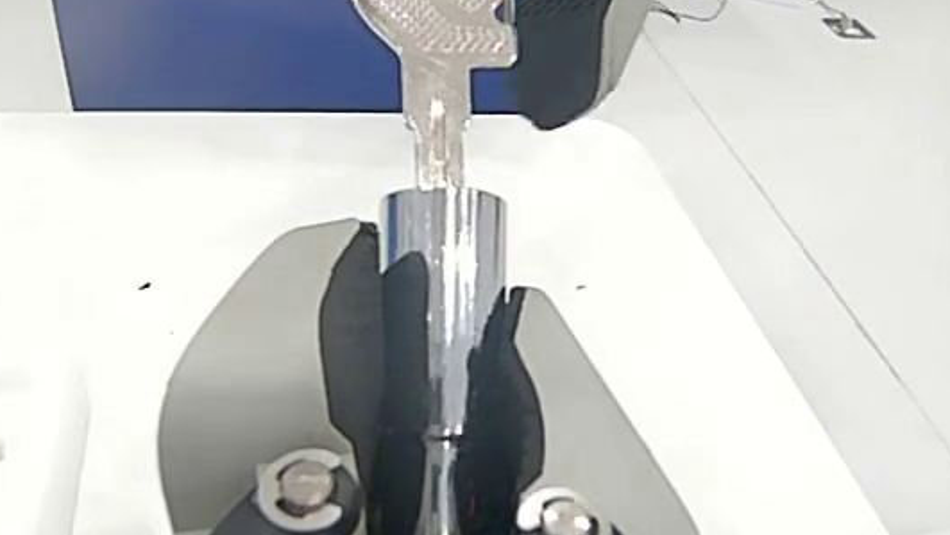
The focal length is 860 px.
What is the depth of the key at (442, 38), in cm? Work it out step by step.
Physical size ≈ 2.1 cm
Edges: (383, 40), (515, 36)
Size in pixels = √((515 − 383)² + (40 − 36)²) = 132 px
Distance = focal length × physical size ÷ size in pixels = 860 × 2.1 ÷ 132 = 13.7 cm
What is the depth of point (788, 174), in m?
1.853
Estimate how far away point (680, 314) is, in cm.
51.6
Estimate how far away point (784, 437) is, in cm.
44.8
